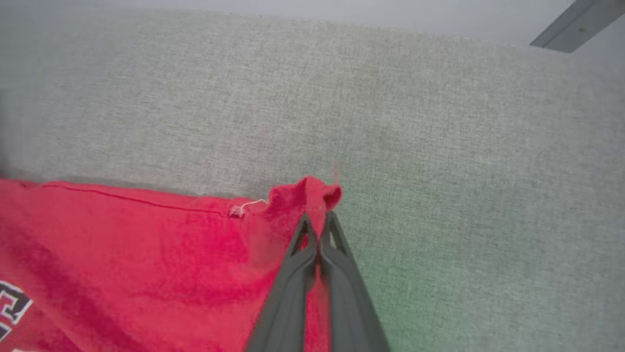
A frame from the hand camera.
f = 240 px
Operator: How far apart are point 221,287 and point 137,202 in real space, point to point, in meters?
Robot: 0.08 m
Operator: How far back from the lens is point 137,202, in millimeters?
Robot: 156 mm
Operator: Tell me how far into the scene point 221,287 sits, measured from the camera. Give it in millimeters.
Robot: 137 mm
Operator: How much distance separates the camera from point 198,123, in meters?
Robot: 0.18 m
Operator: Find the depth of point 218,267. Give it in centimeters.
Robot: 14 cm
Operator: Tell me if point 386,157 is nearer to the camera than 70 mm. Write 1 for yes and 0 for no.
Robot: 0
